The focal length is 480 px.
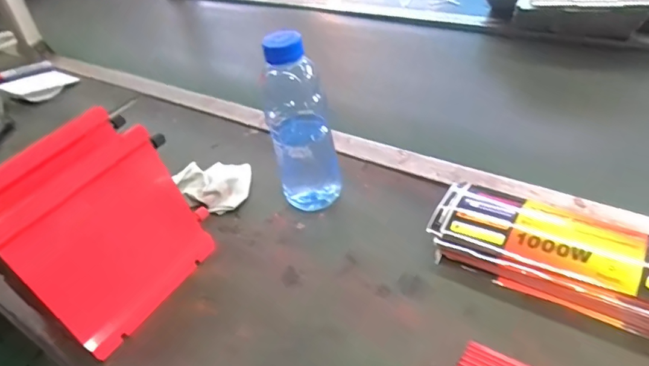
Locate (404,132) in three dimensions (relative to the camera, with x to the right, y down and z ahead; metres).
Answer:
(0.164, -0.104, 0.994)

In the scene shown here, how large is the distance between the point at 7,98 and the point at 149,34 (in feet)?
1.749

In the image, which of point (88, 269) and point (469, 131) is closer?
point (88, 269)

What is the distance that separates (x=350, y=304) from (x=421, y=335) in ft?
0.243

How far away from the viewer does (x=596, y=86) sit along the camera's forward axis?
3.116 feet

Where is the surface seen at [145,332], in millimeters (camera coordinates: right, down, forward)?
(-180, 150, 487)

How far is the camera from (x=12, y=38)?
1048mm

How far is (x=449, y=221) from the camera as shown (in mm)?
494

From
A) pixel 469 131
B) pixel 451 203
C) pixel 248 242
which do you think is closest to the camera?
pixel 451 203

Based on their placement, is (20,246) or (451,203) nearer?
(20,246)

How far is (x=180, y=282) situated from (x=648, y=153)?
92.8 cm

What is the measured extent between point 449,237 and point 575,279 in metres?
0.118

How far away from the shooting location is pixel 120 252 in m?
0.472

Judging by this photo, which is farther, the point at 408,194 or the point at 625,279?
the point at 408,194

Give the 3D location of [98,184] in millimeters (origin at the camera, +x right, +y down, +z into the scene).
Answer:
(-211, 1, 450)

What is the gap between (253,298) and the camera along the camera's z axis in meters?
0.496

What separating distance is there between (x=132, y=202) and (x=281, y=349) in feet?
0.675

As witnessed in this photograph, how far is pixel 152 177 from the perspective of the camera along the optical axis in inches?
19.76

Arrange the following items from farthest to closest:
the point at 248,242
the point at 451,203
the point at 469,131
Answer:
the point at 469,131, the point at 248,242, the point at 451,203

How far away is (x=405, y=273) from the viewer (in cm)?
49.7

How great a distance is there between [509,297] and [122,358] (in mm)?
379

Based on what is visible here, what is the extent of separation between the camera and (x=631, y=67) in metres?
0.915

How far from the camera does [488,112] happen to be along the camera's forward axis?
3.286 feet
